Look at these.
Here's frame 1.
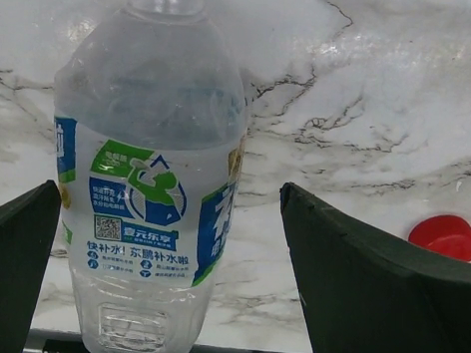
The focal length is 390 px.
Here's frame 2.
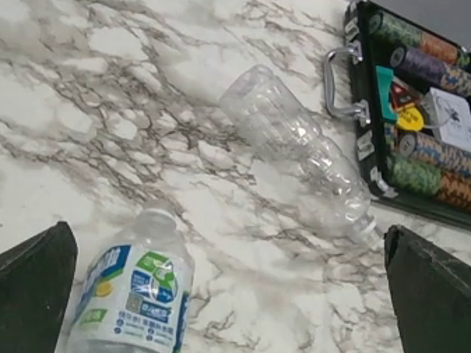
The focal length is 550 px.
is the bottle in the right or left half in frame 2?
left
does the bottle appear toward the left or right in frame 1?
left
